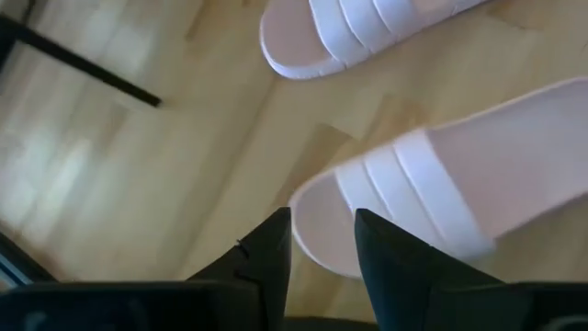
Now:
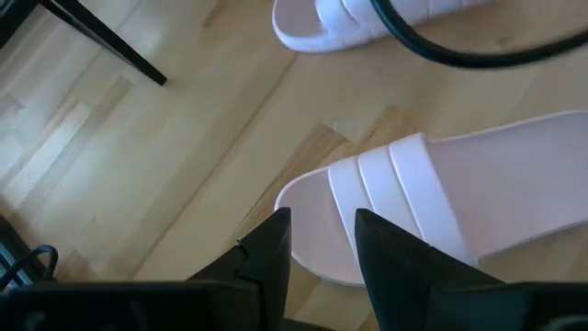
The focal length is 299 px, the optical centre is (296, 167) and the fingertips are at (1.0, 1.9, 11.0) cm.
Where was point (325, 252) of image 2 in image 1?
[343, 251]
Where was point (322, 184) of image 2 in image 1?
[331, 186]
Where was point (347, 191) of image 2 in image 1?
[357, 191]
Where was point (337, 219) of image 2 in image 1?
[350, 219]
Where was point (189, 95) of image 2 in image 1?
[185, 113]
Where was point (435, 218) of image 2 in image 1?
[446, 206]
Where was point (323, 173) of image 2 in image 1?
[332, 175]
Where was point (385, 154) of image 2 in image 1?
[390, 152]
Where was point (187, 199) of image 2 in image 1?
[203, 214]
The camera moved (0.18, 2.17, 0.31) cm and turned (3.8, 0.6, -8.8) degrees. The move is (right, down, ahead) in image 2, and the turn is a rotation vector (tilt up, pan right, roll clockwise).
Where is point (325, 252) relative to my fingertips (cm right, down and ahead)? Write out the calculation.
In image 1: (343, 251)
Lens distortion: small
Without the rotation = (343, 251) rotated by (-3.8, -0.6, 8.8) degrees = (326, 279)
Parallax in y = 279 - 252 = 27 px
Pixels from centre = 279 - 167 = 112 px
Depth = (focal length * move down - pixels from centre * move ahead) / parallax = (299 * 2.17 - 112 * 0.31) / 27 = (648.83 - 34.72) / 27 = 614.11 / 27 = 22.7 cm
Right of the camera = (x - centre x) * depth / focal length = (325 - 296) * 22.7 / 299 = 2.2 cm
Down from the camera = (y - centre y) * depth / focal length = (252 - 167) * 22.7 / 299 = 6.5 cm
From the fingertips = (right, down, depth) - fingertips = (2.2, 6.5, 22.7) - (1.0, 1.9, 11.0) = (1.2, 4.6, 11.7) cm
Between the fingers? no
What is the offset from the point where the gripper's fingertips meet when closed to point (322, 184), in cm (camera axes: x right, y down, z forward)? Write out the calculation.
In image 1: (331, 186)
Lens distortion: small
Without the rotation = (331, 186) rotated by (-3.8, -0.6, 8.8) degrees = (323, 211)
Parallax in y = 211 - 184 = 27 px
Pixels from centre = 211 - 167 = 44 px
Depth = (focal length * move down - pixels from centre * move ahead) / parallax = (299 * 2.17 - 44 * 0.31) / 27 = (648.83 - 13.64) / 27 = 635.19 / 27 = 23.5 cm
Right of the camera = (x - centre x) * depth / focal length = (322 - 296) * 23.5 / 299 = 2.0 cm
Down from the camera = (y - centre y) * depth / focal length = (184 - 167) * 23.5 / 299 = 1.3 cm
From the fingertips = (right, down, depth) - fingertips = (2.0, 1.3, 23.5) - (1.0, 1.9, 11.0) = (1.0, -0.6, 12.5) cm
Between the fingers? no
